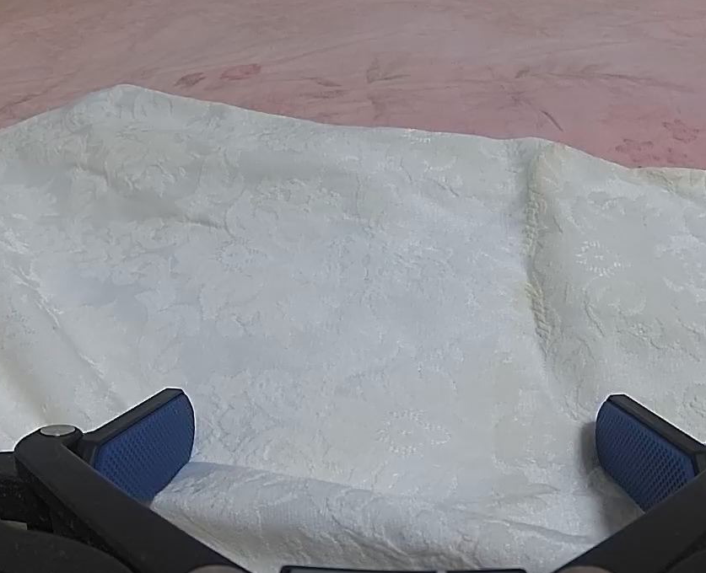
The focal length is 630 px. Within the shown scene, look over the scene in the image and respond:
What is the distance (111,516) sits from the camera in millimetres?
76

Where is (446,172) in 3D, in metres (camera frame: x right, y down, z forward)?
(0.032, -0.039, 0.211)

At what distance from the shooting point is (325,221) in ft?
0.665

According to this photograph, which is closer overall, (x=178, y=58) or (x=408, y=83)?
(x=408, y=83)

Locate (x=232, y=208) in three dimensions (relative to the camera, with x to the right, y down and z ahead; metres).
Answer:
(-0.041, -0.026, 0.209)

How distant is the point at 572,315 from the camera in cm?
16.8

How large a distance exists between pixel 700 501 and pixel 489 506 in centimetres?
5.9

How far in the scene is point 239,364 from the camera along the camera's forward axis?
165 millimetres

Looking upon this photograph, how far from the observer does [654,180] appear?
0.669ft

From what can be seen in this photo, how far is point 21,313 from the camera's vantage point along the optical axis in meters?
0.173

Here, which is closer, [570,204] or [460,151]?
[570,204]

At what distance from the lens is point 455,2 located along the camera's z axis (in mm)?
455

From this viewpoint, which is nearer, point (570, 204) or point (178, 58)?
point (570, 204)

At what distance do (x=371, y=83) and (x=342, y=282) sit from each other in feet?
0.567

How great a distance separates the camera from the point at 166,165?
0.225 meters

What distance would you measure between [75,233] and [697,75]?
35.6cm

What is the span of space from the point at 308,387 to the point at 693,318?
105 mm

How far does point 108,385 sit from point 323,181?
97 mm

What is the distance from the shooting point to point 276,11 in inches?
17.42

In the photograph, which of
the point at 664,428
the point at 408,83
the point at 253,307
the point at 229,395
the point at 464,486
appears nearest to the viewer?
the point at 664,428

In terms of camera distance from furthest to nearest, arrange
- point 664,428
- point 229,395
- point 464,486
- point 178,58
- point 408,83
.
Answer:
1. point 178,58
2. point 408,83
3. point 229,395
4. point 464,486
5. point 664,428

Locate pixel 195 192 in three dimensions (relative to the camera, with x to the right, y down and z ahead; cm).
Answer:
(-5.6, -3.3, 21.7)

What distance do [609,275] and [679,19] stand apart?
394 millimetres
